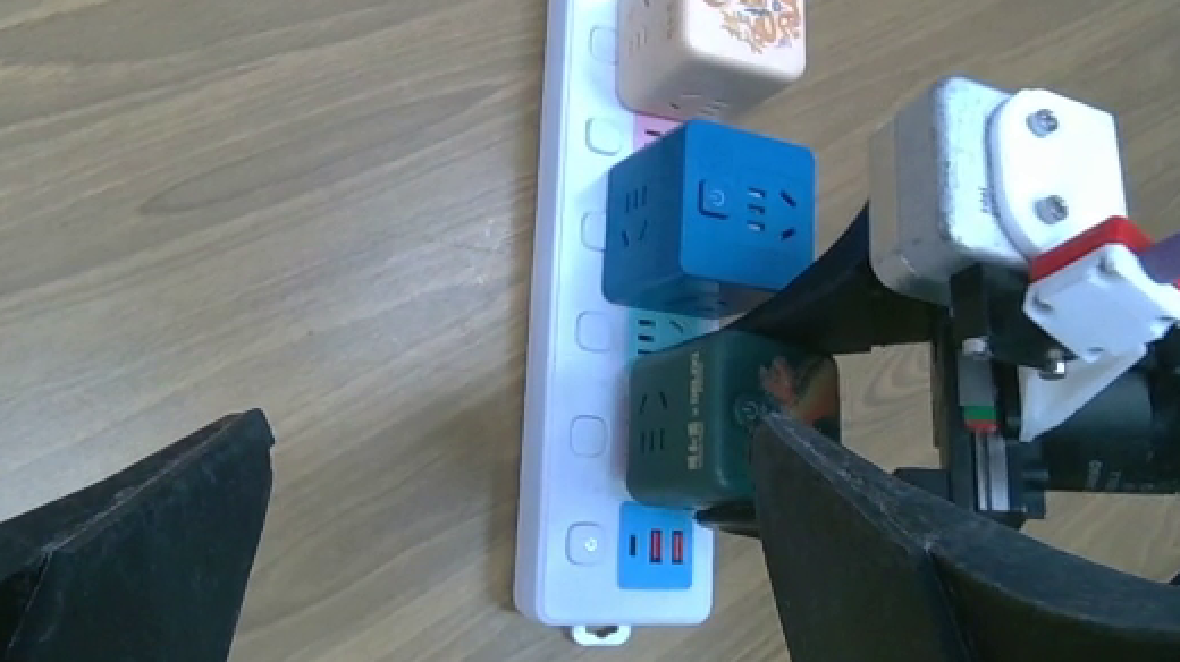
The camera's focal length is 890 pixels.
For the blue cube at [711, 205] versus the white power strip at [579, 343] in the camera frame, the vertical direction is up.
The beige cube plug at [711, 19] reaches the white power strip at [579, 343] after moving, by the camera's directions, 5 cm to the left, 12 cm down and 2 cm forward.
